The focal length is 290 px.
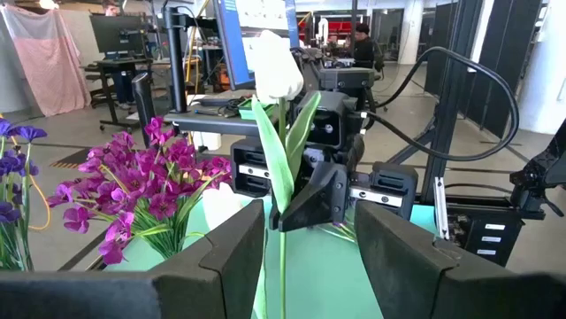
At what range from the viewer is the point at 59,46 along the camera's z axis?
4.685 m

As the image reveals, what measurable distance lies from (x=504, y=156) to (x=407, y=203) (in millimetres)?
3780

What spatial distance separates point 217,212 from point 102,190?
7.10 inches

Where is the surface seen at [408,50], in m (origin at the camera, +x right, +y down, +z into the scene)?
(2.241, -2.034, 5.205)

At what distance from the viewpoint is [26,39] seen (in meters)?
4.380

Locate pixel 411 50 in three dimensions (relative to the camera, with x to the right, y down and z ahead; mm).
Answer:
(2304, -2032, 5198)

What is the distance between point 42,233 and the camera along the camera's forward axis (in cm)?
201.8

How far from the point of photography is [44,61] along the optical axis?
457.5cm

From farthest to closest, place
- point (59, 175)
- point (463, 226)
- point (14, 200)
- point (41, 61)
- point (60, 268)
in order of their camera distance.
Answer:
point (41, 61) > point (59, 175) > point (60, 268) > point (463, 226) > point (14, 200)

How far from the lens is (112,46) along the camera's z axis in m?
3.572

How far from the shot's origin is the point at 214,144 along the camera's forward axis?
11.075ft

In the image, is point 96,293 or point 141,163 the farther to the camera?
point 141,163

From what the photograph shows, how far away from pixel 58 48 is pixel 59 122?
134.6cm

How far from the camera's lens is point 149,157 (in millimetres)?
342

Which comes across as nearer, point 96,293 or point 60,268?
point 96,293

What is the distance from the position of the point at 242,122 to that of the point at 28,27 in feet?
17.697

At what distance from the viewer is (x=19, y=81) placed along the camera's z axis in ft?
14.993
